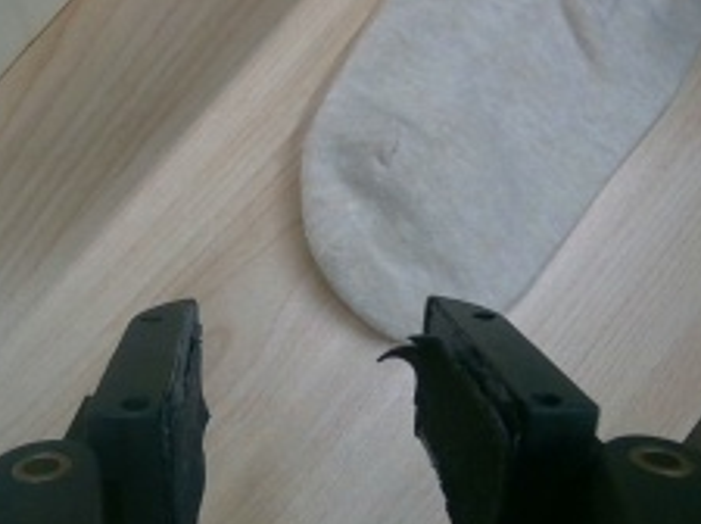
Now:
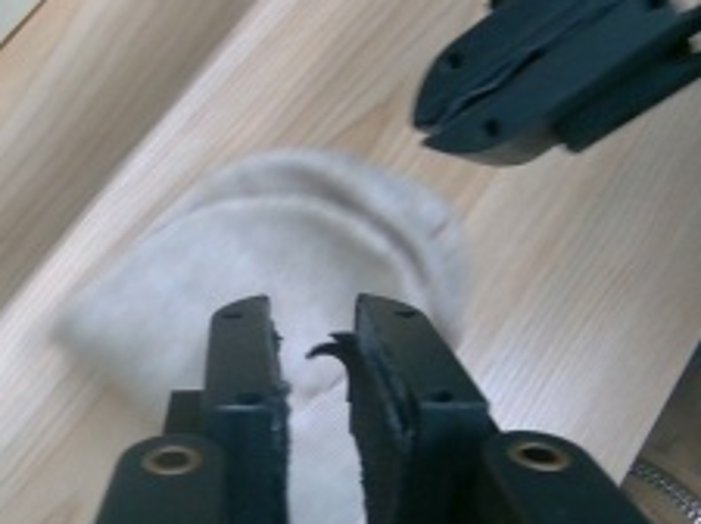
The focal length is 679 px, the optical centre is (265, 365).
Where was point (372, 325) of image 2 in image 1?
on the gripper
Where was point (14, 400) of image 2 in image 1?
[299, 94]
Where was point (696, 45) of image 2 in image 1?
moved
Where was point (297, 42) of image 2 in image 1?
out of view
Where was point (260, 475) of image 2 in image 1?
on the gripper
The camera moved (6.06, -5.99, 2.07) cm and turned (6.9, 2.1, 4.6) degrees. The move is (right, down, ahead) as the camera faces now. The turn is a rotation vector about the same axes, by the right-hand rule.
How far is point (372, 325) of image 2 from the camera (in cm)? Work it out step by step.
In image 1: it moves with the camera, so can't triangulate
Depth by eye ≈ 8.4 cm
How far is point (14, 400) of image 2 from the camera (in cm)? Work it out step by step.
In image 1: (299, 94)
Lens distortion: small
Without the rotation = (299, 94) rotated by (-6.9, -2.1, -4.6) degrees = (255, 184)
Parallax in x = 255 - 14 = 241 px
Pixels from centre = 255 - 265 = -10 px
Depth = (focal length × move right - pixels from centre × move ahead) / parallax = (679 × 6.06 - (-10) × 2.07) / 241 = (4114.74 - (-20.7)) / 241 = 4135.44 / 241 = 17.2 cm
